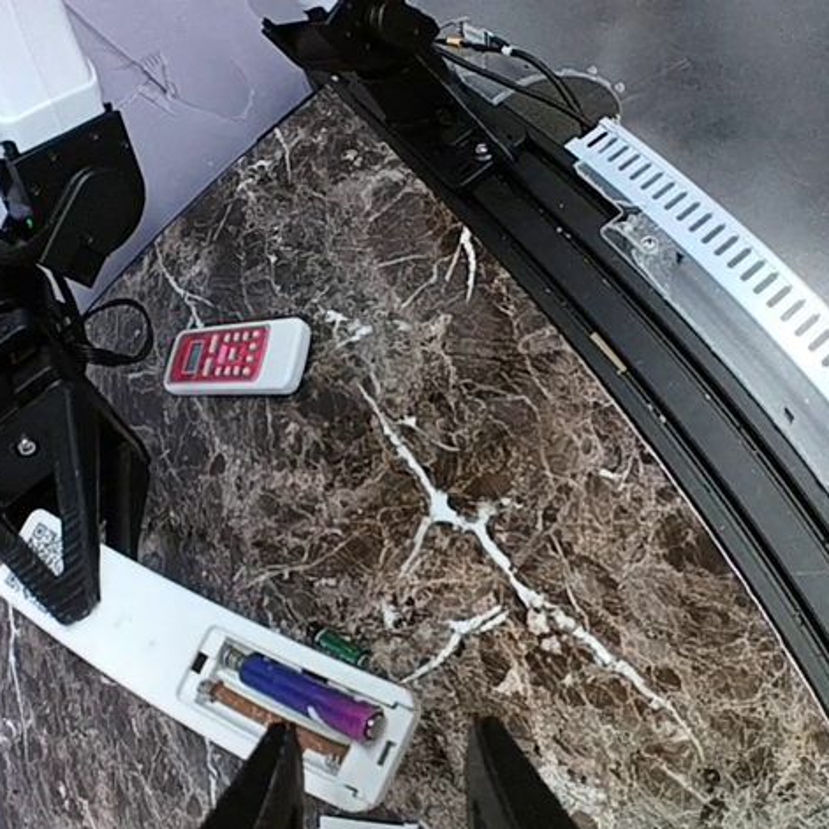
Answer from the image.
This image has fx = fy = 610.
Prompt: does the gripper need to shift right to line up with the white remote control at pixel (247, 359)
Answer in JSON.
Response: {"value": false}

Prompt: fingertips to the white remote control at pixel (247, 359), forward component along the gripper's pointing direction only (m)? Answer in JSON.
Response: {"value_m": 0.342}

